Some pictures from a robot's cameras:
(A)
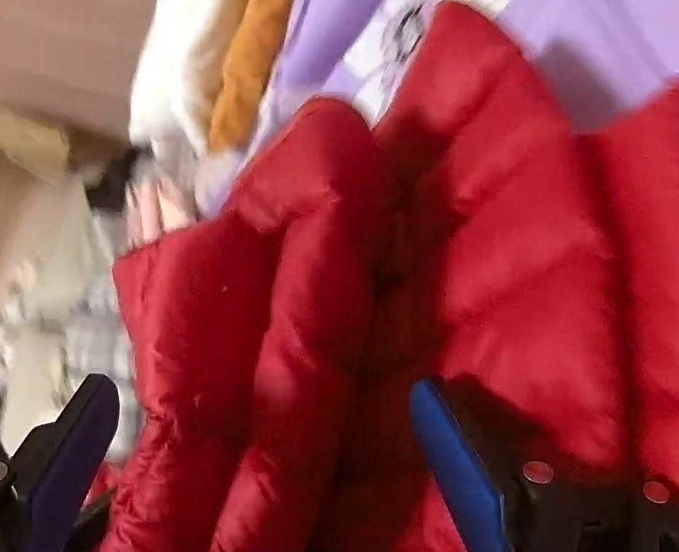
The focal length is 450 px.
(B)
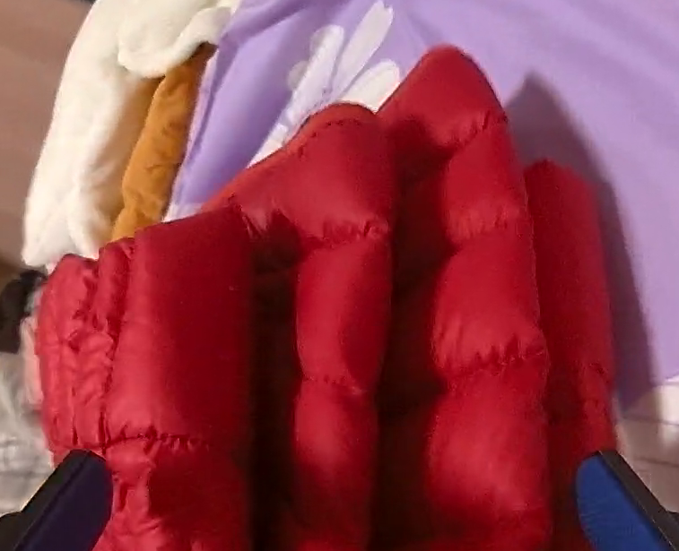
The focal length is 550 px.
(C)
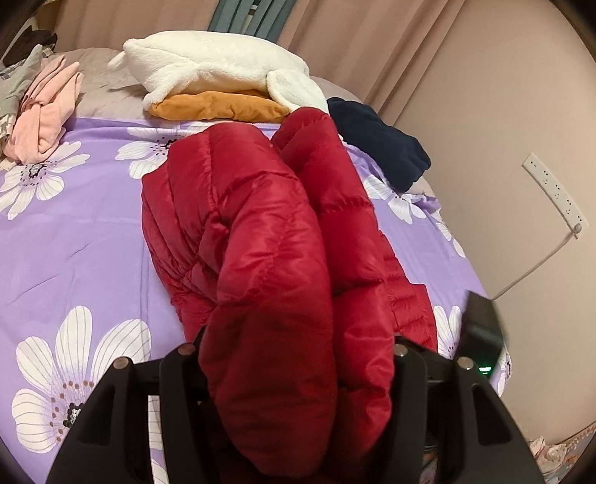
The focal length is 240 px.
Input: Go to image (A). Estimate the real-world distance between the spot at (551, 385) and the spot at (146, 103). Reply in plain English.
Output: It comes to 67.8 centimetres.
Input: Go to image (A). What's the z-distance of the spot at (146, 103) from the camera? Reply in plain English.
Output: Depth: 61.0 centimetres.
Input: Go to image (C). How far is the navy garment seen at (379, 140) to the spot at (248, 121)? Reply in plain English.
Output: Looks like 33.6 centimetres.
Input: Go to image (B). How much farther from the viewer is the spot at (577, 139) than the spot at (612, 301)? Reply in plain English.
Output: Looks like 2.9 centimetres.
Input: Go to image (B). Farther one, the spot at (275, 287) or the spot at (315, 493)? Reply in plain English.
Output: The spot at (275, 287) is the more distant one.
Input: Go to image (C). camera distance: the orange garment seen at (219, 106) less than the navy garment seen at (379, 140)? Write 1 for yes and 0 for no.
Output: 1
